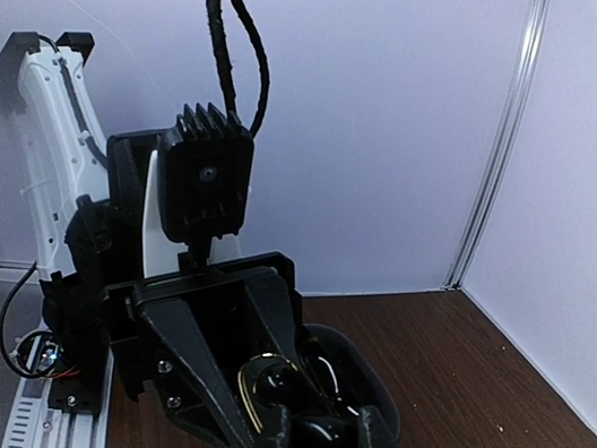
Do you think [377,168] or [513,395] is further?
[377,168]

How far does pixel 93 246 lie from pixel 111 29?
15.36 inches

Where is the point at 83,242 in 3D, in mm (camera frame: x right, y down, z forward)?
(-166, 15, 264)

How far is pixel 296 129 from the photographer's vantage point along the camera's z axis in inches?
24.48

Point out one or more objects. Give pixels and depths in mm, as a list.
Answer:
- black charging case [252, 379]: 116 mm
- black earbud [322, 438]: 86 mm

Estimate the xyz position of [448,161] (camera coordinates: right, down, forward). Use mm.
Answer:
(302, -127, 728)

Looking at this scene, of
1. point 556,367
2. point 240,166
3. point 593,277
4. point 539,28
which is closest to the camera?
point 240,166

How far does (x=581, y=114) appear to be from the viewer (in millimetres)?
547

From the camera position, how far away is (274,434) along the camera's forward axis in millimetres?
77

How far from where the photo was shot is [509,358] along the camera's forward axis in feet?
2.017

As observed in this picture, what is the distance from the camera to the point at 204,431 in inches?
5.48

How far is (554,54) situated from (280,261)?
0.744m

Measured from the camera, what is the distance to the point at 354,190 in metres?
0.701

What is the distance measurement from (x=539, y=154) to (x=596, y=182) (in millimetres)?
150

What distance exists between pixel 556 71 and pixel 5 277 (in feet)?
3.631

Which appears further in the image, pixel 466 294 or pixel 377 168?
pixel 466 294

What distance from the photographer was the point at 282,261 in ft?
0.670

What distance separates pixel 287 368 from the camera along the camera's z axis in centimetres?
11.8
